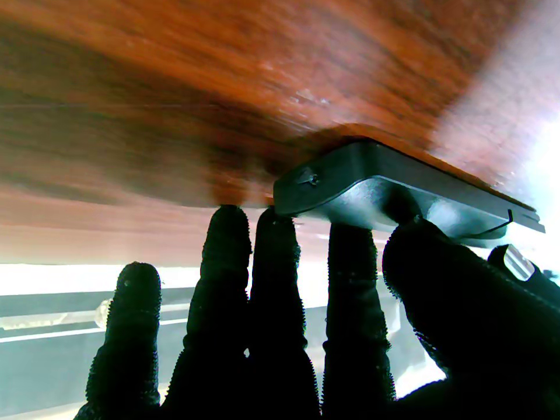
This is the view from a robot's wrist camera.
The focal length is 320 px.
Could you work out the distance between the point at 160,60 and the point at 112,239? In m, please.
=> approximately 0.196 meters
Could you work out the distance between the point at 87,342 and the point at 506,125? In m, please.
=> approximately 0.487 meters
Could you work out the distance between the point at 519,100 and the point at 329,171? In m, please.
=> approximately 0.040 meters
